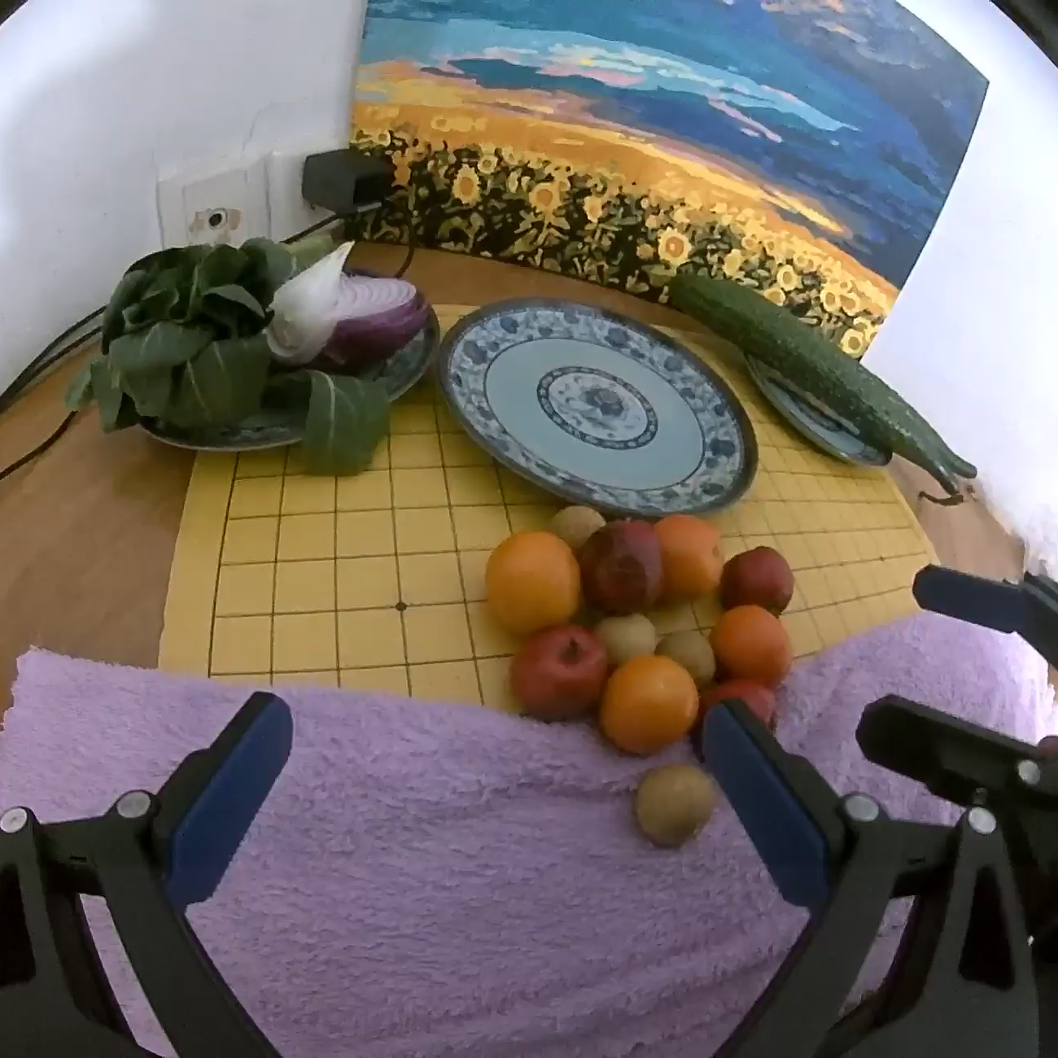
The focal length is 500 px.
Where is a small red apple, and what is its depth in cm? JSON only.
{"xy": [558, 670], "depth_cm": 14.4}
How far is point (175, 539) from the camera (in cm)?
17.7
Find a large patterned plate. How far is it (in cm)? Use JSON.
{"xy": [581, 398], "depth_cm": 25.4}
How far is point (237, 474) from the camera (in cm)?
19.7
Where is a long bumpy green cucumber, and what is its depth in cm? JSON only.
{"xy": [767, 332], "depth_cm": 27.9}
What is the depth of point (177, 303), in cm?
14.8
